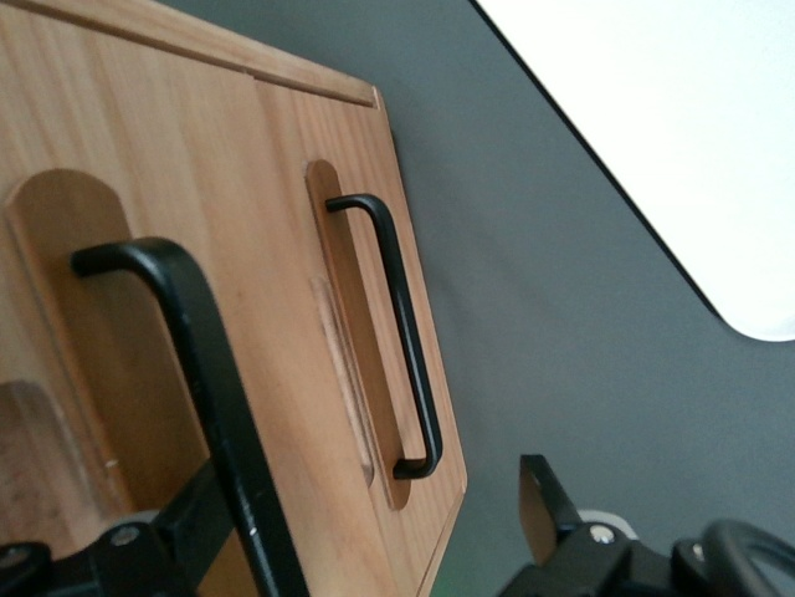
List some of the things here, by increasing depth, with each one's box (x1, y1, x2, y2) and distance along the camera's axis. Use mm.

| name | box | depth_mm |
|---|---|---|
| wooden cabinet | [0, 0, 466, 596] | 145 |
| white board | [479, 0, 795, 341] | 294 |

